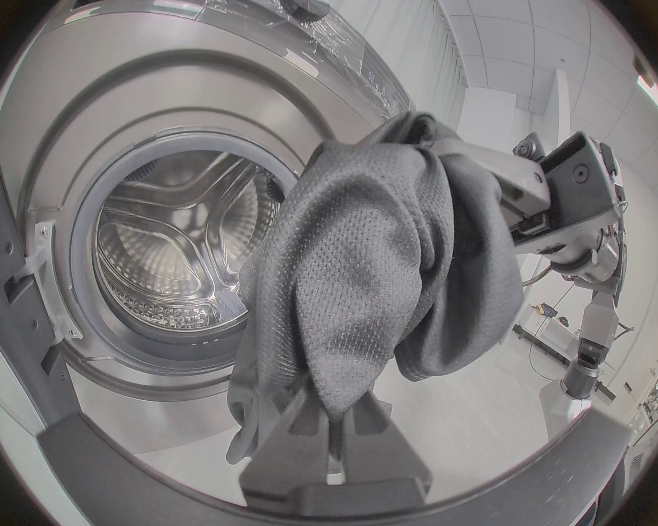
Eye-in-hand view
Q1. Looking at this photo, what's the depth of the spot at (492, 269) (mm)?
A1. roughly 55 millimetres

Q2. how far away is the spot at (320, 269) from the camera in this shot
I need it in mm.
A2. roughly 62 millimetres

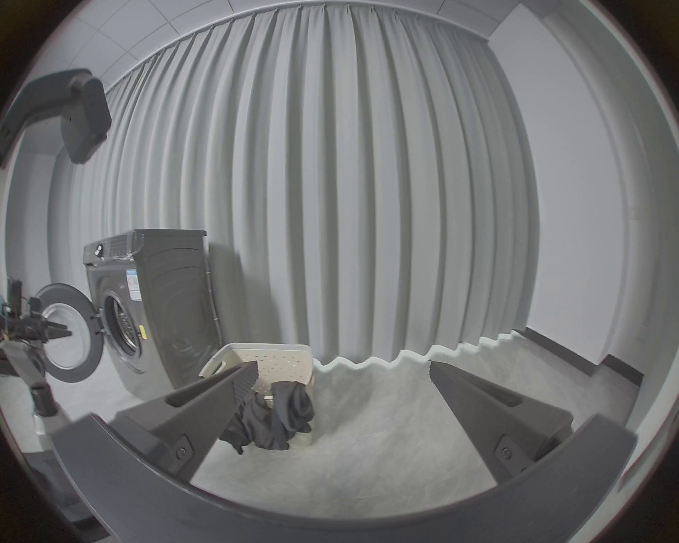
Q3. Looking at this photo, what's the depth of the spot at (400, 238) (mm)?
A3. roughly 932 millimetres

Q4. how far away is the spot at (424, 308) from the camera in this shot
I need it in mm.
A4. roughly 1034 millimetres

